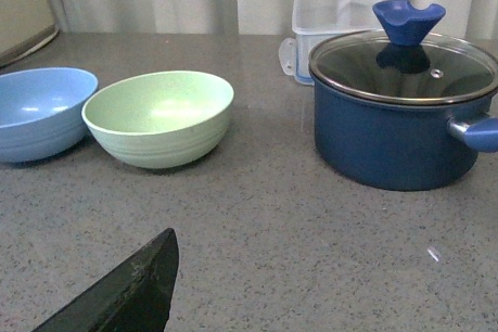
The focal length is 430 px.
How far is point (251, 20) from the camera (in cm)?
74.2
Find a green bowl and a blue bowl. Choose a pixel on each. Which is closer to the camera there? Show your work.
Green bowl: at (161, 119), depth ≈ 44.9 cm
Blue bowl: at (13, 132), depth ≈ 35.5 cm
Comparison: 35.5 < 44.9
Answer: blue bowl
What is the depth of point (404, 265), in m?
0.296
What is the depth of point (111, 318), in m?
0.072
